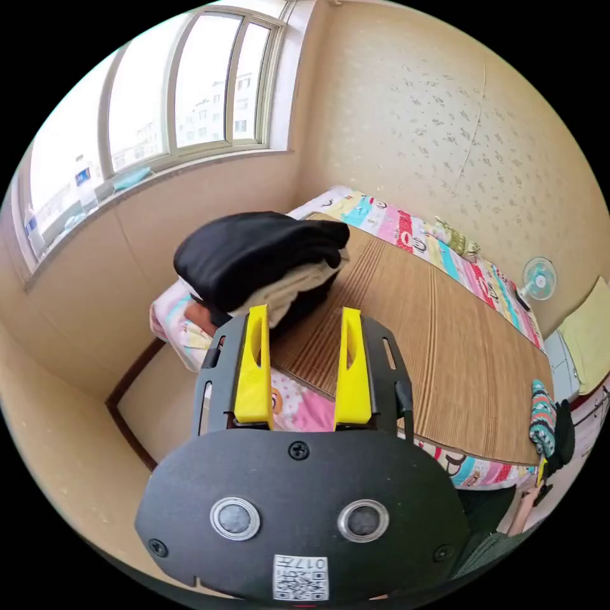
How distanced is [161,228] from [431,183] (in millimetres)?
1773

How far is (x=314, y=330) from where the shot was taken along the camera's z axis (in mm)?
466

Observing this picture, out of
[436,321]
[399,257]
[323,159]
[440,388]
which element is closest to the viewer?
[440,388]

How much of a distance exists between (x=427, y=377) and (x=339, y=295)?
14.19 inches

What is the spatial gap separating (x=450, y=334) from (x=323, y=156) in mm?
1668

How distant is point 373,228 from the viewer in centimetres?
90.9

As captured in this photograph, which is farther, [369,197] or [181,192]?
[369,197]

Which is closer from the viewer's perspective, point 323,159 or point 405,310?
point 405,310

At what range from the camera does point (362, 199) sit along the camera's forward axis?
1199 millimetres

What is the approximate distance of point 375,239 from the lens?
2.697 ft

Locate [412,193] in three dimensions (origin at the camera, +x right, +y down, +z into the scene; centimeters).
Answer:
(84.1, -95.2, 111.5)

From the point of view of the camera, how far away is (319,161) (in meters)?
1.28

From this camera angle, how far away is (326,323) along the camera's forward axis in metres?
0.48

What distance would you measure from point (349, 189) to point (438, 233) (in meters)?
0.83

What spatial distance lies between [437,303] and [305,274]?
586 mm

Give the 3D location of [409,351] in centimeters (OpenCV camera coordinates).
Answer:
(29.0, 11.3, 45.7)

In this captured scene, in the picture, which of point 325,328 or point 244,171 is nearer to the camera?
point 325,328

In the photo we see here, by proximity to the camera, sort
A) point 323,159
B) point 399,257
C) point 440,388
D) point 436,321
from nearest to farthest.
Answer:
point 440,388 → point 436,321 → point 399,257 → point 323,159

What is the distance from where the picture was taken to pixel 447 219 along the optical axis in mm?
1080

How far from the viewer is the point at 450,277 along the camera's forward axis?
0.75m

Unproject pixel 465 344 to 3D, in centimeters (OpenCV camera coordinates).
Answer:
(58.1, 12.3, 50.2)

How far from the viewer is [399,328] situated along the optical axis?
0.51 m

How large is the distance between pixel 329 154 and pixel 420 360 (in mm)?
1696
